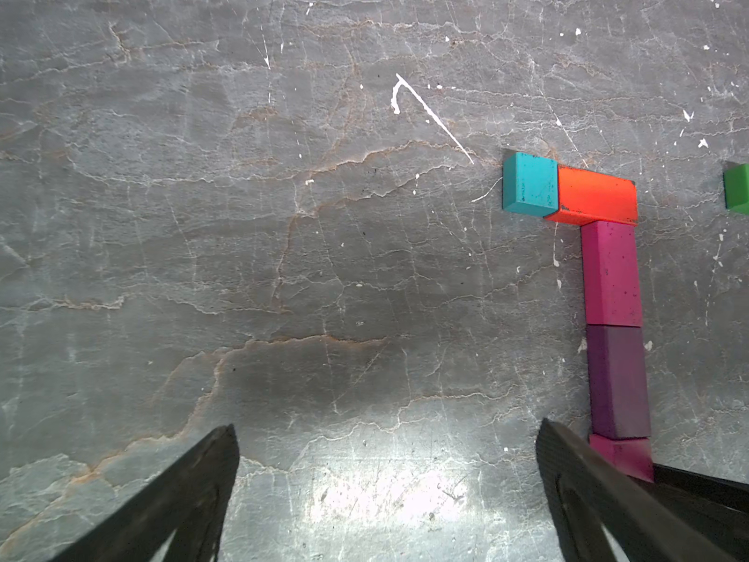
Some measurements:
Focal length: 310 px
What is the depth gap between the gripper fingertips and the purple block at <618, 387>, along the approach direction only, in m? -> approximately 0.072 meters
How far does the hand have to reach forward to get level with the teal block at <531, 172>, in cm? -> approximately 13.2 centimeters
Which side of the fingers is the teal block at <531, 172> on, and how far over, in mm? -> 87 millimeters right
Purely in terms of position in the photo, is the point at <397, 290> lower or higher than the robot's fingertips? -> higher
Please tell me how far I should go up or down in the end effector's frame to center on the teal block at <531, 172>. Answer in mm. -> 51 millimeters up
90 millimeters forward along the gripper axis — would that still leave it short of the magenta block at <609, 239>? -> yes
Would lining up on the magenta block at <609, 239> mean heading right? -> yes
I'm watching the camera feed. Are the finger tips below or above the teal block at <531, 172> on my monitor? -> below
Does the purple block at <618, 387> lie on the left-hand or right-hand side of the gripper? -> right
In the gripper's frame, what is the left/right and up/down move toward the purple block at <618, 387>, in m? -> 0.135 meters right, 0.053 meters down
